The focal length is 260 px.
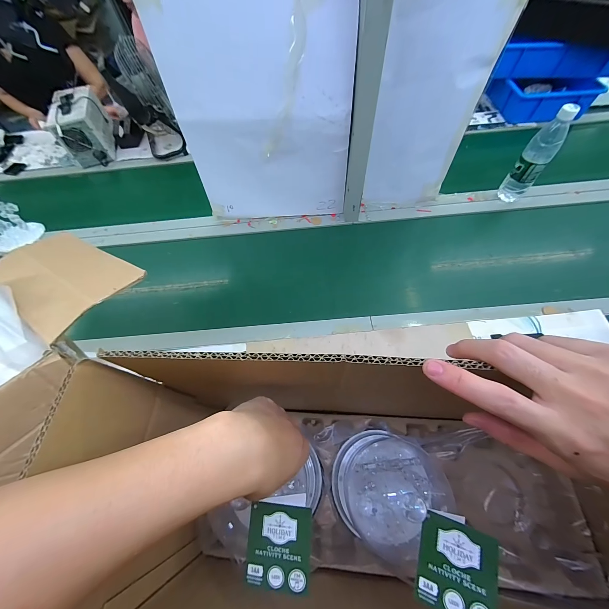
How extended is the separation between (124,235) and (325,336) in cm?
68.1

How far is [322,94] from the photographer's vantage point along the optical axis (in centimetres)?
51.7

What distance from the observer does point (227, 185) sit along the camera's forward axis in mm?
715

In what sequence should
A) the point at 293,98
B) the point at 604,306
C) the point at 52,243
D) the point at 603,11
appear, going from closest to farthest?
the point at 52,243
the point at 293,98
the point at 604,306
the point at 603,11

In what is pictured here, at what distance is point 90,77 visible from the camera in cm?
121.3

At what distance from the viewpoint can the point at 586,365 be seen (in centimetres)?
15.8

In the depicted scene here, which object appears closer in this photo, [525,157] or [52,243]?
[52,243]

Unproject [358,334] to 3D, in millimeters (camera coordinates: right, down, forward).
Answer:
(121, 68, 582)

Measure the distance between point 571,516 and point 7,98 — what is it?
7.518ft

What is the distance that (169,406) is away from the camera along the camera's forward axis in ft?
1.019

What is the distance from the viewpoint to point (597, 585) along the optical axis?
1.089 ft

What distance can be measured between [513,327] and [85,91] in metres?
1.576

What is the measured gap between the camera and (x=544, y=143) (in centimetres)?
64.6

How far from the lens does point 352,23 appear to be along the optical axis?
1.453 ft

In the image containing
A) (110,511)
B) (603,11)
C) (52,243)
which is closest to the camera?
(110,511)

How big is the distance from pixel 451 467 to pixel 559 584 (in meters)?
0.155

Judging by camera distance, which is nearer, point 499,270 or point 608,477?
point 608,477

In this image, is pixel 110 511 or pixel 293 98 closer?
pixel 110 511

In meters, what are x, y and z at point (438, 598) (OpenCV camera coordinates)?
(0.121, 0.264, 0.235)

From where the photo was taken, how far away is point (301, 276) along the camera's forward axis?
843 millimetres

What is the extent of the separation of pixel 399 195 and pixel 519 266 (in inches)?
14.65

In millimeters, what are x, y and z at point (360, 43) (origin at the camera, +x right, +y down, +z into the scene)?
(96, -450, 451)

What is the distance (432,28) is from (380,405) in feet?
2.242
